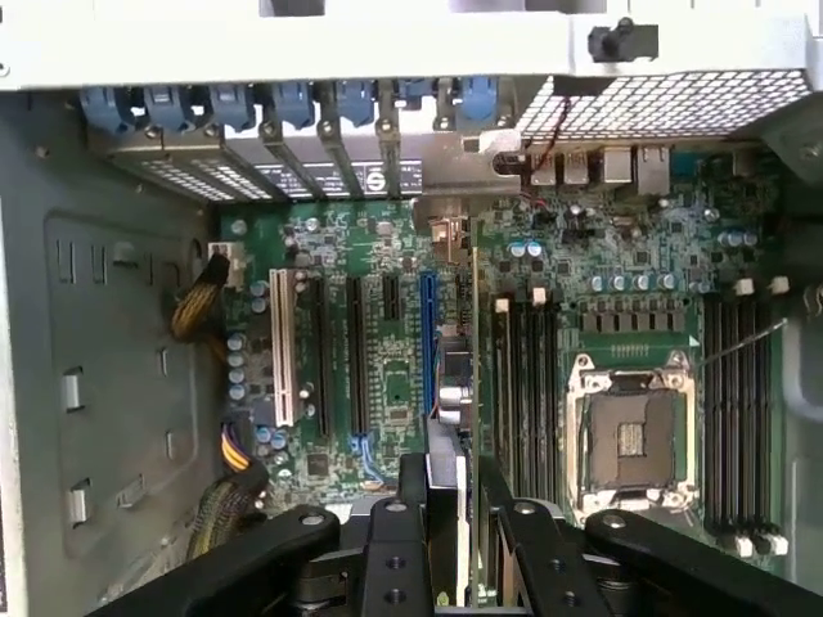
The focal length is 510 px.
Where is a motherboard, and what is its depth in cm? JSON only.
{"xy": [612, 399], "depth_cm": 28.9}
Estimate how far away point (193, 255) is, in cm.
26.8
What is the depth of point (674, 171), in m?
0.28
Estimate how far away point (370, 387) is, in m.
0.29
